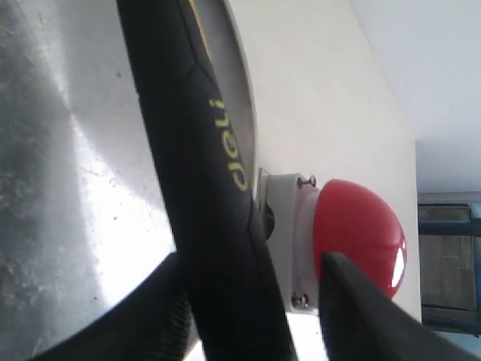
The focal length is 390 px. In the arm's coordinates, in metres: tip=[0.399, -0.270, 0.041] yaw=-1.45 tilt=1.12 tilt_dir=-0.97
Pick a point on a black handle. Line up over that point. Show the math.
Black handle: pixel (201, 161)
Spot straight below the gripper: (123, 265)
Offset right in the image ≈ -0.035 m, ignoring height (the point only appears right of the landing spot because of the viewpoint)
Offset up in the image ≈ 0.032 m
Image right, in the arm's axes = (cos(yaw), sin(yaw)) = (cos(-1.45), sin(-1.45)) = (0.121, -0.993)
Image up, in the arm's axes = (-sin(yaw), cos(yaw)) = (0.993, 0.121)
Move = offset right · image right + offset up · image up = -0.035 · (0.121, -0.993) + 0.032 · (0.993, 0.121) = (0.028, 0.039) m
Goal = tip + move = (0.399, -0.270) + (0.028, 0.039) = (0.427, -0.231) m
Length of the move = √(0.028² + 0.039²) = 0.048 m
Already lined up (within 0.02 m)? 0.048 ≥ 0.02, so no
